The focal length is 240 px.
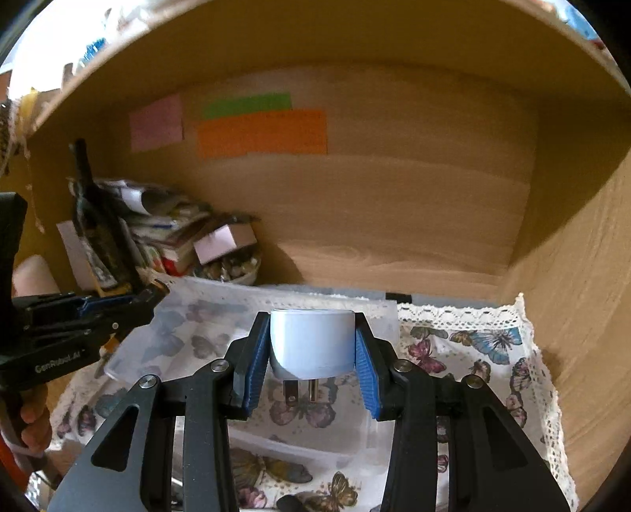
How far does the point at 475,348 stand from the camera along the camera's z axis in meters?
0.256

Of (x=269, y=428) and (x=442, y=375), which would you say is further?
(x=442, y=375)

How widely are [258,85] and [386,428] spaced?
437 mm

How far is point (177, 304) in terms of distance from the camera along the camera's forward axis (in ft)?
1.054

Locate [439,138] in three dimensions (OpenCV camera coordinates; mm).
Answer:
(163, -154, 263)

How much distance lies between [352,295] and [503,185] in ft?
0.968

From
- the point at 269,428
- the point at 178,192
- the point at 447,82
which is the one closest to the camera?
the point at 269,428

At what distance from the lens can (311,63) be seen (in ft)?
0.799

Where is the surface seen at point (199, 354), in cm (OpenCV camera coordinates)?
(-14.2, 12.1, 25.8)

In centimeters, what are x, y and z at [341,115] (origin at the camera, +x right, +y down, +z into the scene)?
(3.4, -18.3, 27.8)

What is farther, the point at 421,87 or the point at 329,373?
the point at 421,87

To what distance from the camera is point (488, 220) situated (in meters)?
0.297

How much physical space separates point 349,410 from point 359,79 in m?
0.380

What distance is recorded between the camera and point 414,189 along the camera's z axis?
308mm

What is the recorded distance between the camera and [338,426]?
0.190 meters

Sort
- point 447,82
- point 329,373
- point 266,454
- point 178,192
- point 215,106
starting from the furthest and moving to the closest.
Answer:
point 178,192
point 215,106
point 447,82
point 266,454
point 329,373

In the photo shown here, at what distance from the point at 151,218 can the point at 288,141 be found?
0.234 meters

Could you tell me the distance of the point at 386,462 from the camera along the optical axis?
5.99 inches

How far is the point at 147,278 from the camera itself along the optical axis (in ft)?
1.050

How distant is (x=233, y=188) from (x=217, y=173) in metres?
0.038

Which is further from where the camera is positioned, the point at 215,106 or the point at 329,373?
the point at 215,106

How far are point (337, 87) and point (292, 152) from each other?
11.1 cm

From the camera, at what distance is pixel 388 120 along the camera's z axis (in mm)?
269
